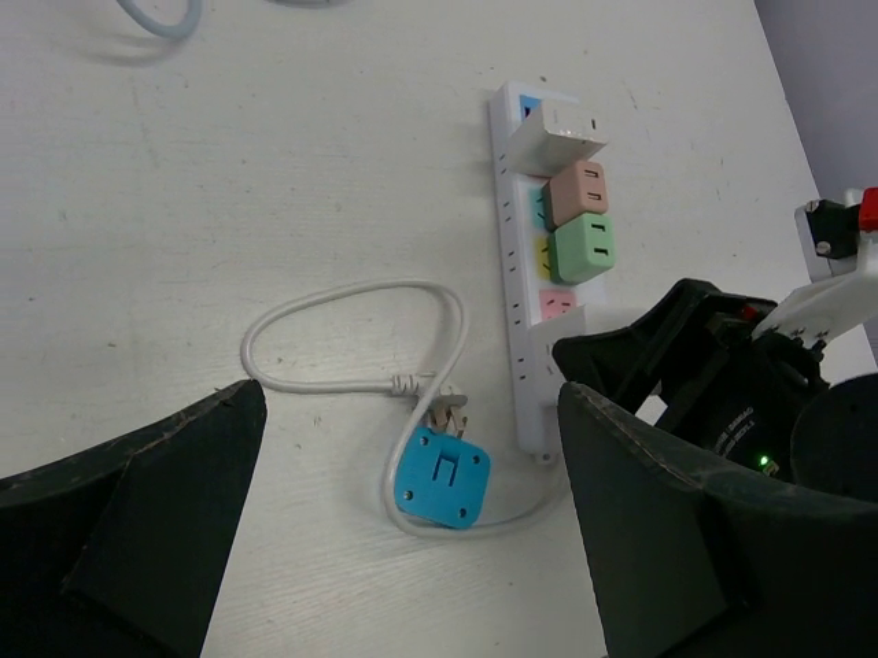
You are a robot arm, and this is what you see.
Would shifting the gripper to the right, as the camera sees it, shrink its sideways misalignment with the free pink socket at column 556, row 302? Yes
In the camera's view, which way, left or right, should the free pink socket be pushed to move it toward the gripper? Left
